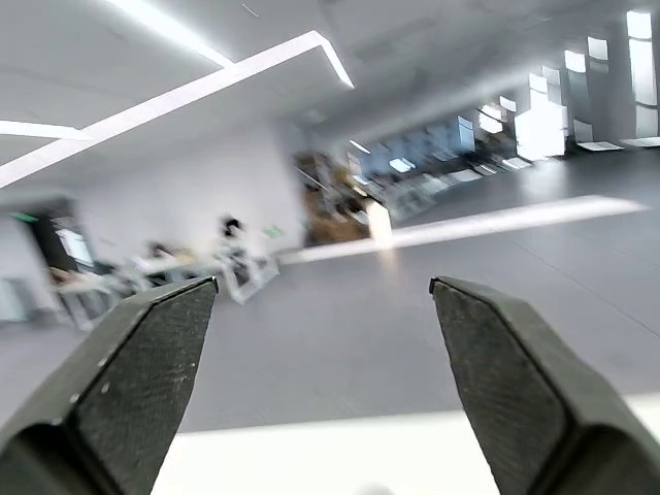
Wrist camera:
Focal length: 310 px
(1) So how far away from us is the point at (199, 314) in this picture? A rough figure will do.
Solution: Around 9 cm
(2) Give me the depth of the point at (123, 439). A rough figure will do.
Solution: Around 6 cm
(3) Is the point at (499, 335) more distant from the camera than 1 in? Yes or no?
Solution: Yes
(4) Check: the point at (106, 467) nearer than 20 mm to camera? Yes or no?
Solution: No
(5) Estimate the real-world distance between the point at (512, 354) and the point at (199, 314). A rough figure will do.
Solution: Around 8 cm
